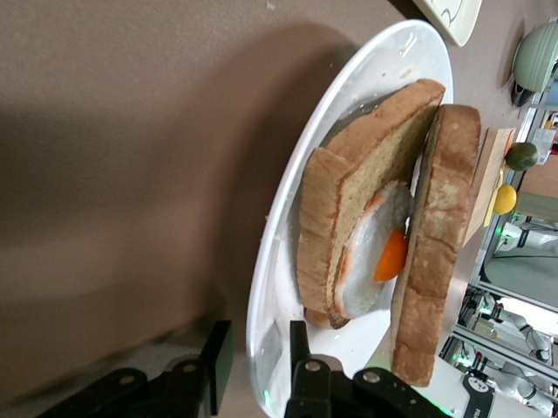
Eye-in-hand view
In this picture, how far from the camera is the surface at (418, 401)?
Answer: I'd say 9.7 cm.
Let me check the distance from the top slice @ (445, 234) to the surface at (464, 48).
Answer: That's roughly 28.6 cm.
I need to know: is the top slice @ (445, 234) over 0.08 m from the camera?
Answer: yes
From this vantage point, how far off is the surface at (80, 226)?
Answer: Around 9.3 cm.
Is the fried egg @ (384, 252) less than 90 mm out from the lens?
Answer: no
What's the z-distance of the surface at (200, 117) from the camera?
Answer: About 11.4 cm from the camera.
